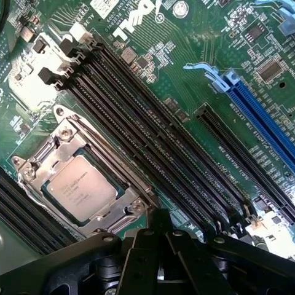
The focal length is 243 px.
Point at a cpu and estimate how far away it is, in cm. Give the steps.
Pixel: (82, 188)
Edge pixels: (62, 170), (100, 209)
Span in the image = √((100 - 62)² + (209 - 170)²) = 54 px
Real span ≈ 3.9 cm
Distance from the camera = focal length · real span / span in the image = 243 · 3.9 / 54 = 17.5 cm
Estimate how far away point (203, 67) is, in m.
0.119
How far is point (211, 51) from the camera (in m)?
0.131
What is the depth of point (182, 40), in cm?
13.2
